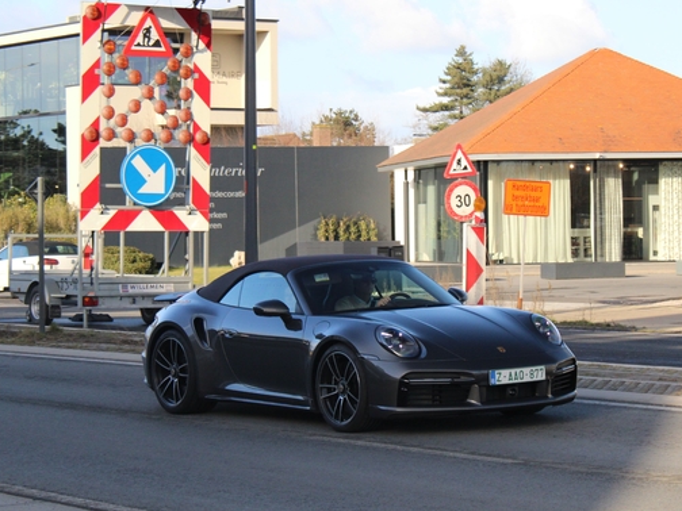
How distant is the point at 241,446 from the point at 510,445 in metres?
1.93

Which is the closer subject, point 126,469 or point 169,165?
point 126,469

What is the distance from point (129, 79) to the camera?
15608mm

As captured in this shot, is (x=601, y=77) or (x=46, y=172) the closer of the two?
(x=601, y=77)

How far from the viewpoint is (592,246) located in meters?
42.2

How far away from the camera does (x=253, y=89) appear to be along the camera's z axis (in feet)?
52.6

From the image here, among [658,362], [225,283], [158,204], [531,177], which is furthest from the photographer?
[531,177]

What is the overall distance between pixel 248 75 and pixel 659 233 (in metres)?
29.6

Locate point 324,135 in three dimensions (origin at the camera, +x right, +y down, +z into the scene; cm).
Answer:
(-81, -570, 5737)

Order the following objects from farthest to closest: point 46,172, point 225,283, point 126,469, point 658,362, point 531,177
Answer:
1. point 46,172
2. point 531,177
3. point 658,362
4. point 225,283
5. point 126,469

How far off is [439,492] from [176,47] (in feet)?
33.6

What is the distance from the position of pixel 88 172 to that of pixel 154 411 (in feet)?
20.2

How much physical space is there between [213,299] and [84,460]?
7.84ft

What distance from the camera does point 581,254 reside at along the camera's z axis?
42279mm

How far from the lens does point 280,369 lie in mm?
9360

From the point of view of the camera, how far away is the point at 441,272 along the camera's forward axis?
33384 mm

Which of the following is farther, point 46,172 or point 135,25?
point 46,172

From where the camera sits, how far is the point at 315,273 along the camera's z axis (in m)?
9.67

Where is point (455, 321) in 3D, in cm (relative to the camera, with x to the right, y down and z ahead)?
(85, 49, 892)

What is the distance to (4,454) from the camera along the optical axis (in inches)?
337

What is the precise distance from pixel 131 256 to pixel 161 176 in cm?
1869

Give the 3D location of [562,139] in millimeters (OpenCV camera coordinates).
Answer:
(7470, -3906, 40612)

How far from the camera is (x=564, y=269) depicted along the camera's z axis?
35760 mm
